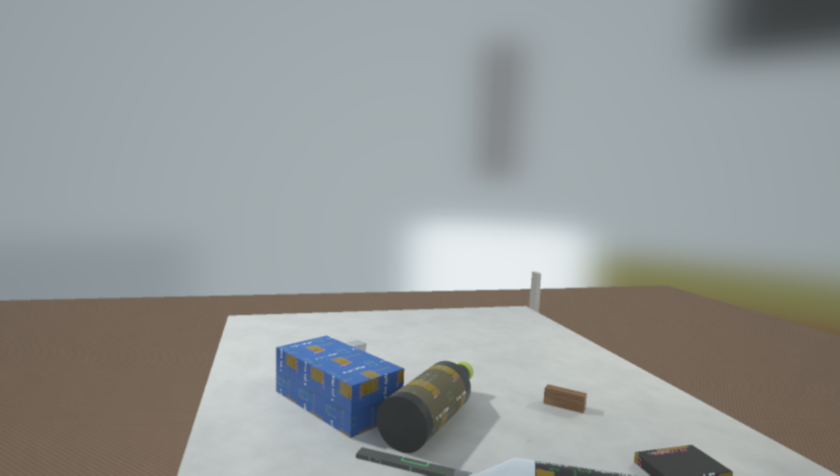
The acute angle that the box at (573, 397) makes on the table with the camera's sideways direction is 29°.
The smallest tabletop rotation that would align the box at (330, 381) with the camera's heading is 46°.
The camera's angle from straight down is 83°.
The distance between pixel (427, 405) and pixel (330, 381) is 13 cm.
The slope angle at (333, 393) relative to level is 90°.
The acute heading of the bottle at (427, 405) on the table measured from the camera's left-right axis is 63°.
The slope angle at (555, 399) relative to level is 90°.
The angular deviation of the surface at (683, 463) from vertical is 90°.
